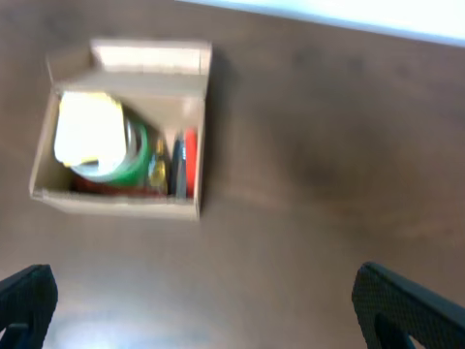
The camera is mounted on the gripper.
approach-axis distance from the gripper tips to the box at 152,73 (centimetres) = 44.2
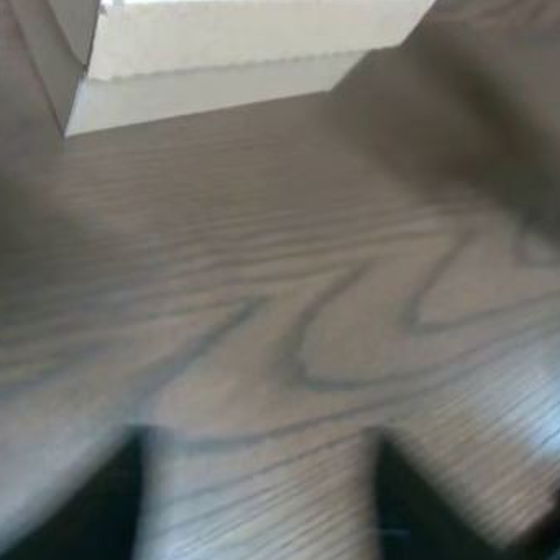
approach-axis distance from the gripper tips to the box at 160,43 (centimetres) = 16.9
